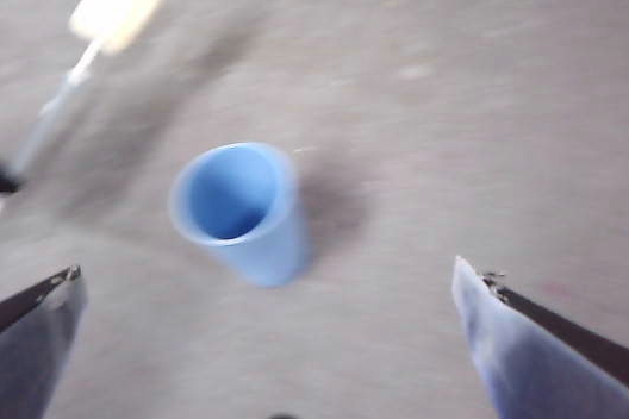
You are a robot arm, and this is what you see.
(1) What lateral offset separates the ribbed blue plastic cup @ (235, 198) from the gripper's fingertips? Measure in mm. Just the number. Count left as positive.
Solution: +31
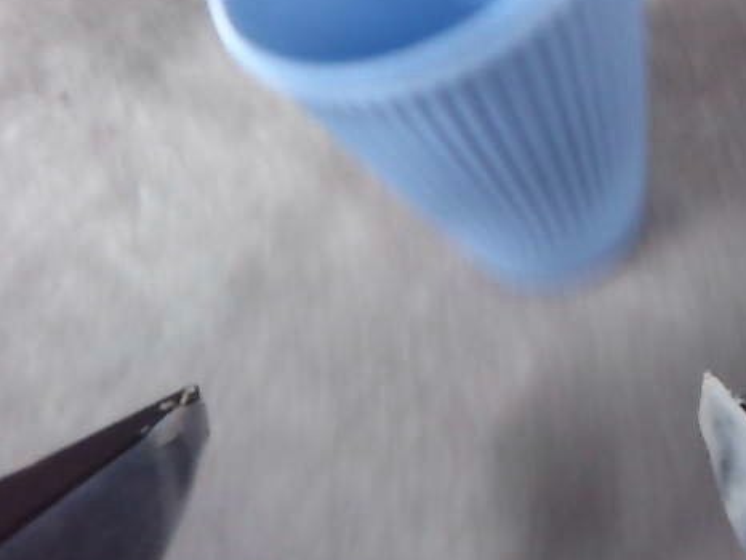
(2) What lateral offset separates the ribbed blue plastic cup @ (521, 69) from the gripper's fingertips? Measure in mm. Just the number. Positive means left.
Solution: -10
